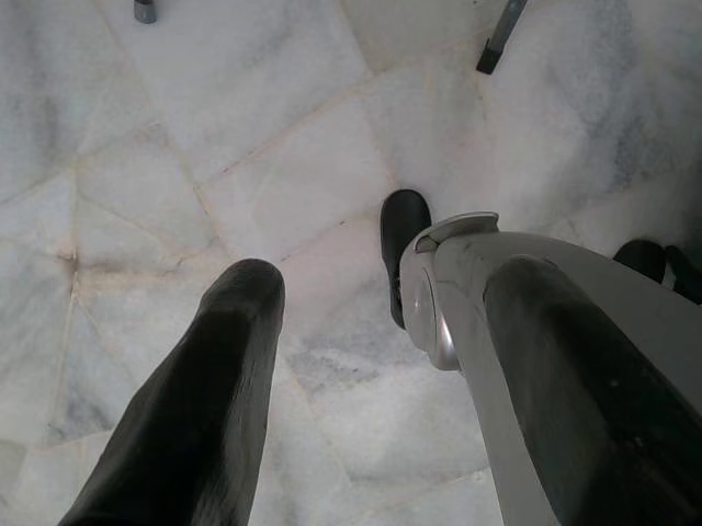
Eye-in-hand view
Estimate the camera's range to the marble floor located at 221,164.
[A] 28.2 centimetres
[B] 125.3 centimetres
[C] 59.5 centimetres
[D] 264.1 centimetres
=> C
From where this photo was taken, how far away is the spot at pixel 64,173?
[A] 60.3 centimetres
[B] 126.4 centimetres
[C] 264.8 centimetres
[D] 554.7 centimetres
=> A
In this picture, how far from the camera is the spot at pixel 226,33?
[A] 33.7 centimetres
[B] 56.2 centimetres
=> B
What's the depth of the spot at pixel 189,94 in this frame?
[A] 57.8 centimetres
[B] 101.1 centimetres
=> A
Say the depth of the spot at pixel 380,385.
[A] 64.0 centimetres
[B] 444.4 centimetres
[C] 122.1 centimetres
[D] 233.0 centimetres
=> A
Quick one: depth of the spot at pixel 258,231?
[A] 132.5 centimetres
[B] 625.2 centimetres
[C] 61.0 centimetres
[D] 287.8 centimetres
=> C
